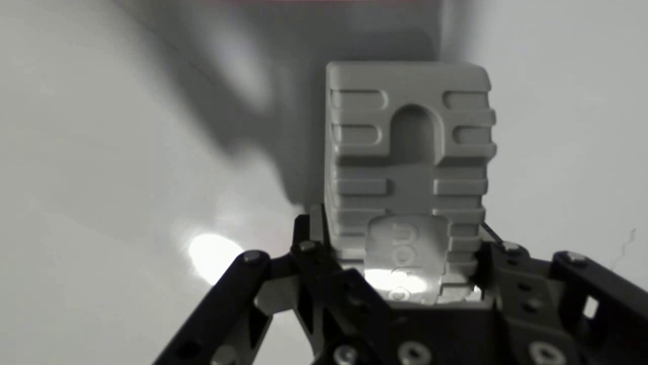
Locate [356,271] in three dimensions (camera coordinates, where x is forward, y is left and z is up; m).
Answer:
(0.101, -0.011, -0.026)

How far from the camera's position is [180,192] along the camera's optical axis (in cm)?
15.5

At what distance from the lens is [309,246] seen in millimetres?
120

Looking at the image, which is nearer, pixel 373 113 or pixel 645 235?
pixel 373 113

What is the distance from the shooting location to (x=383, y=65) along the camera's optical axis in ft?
0.387

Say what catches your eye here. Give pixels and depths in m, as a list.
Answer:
- gray eraser (411, 182): 0.122 m

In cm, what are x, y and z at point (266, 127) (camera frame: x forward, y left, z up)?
(15.3, 2.3, 2.4)

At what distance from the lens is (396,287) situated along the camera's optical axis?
13.0cm

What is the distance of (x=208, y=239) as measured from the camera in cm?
17.0

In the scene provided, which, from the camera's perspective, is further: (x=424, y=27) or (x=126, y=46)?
(x=424, y=27)

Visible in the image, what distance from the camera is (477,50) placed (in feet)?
0.510

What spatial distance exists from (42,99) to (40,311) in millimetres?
109

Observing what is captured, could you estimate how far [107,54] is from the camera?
12.4 cm

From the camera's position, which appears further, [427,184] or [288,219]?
[288,219]

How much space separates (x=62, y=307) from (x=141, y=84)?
0.122 meters

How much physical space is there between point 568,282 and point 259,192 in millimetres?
124

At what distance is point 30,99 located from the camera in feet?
0.411

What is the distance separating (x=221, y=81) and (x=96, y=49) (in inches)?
1.71
